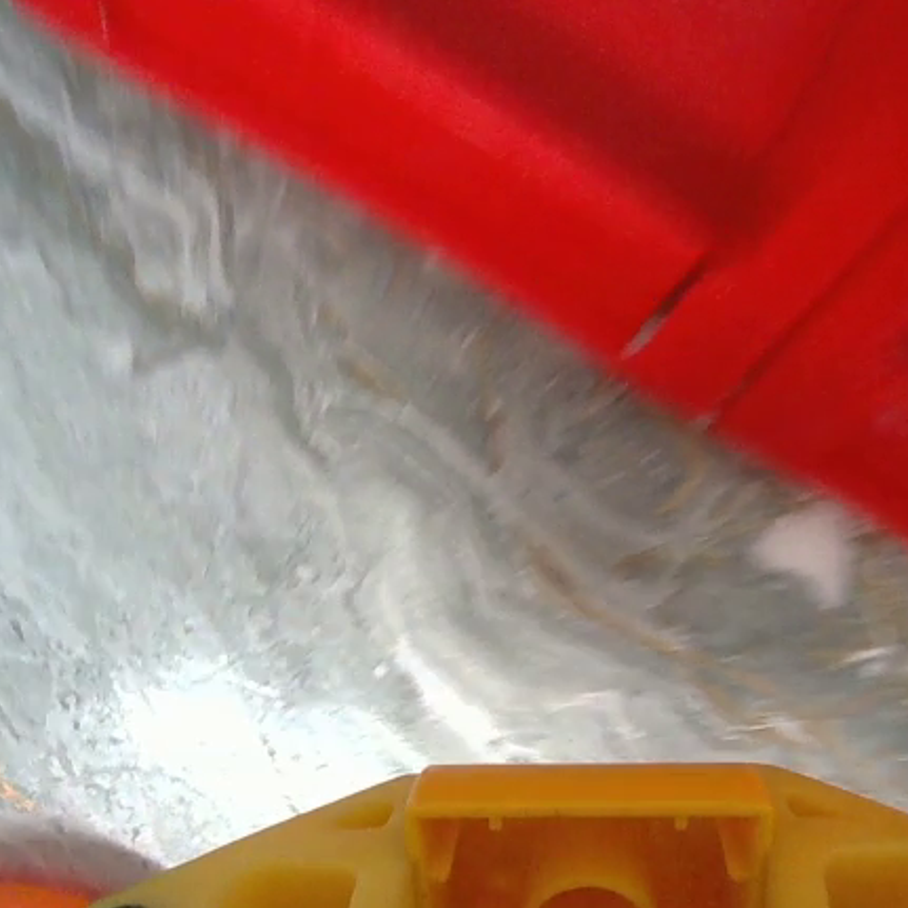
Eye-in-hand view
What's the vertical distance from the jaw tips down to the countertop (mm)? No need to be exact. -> 73 mm
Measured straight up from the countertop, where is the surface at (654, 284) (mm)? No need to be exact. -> 40 mm
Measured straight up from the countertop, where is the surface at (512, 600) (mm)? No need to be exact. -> 0 mm
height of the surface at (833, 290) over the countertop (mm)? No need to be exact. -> 56 mm
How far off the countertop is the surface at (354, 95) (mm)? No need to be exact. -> 41 mm
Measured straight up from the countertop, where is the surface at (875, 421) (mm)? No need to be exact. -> 43 mm
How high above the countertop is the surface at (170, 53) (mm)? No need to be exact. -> 31 mm
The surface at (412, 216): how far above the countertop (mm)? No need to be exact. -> 28 mm
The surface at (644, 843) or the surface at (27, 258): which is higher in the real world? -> The surface at (644, 843)
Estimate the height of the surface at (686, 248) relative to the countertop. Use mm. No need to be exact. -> 46 mm
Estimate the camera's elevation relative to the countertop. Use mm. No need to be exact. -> 161 mm
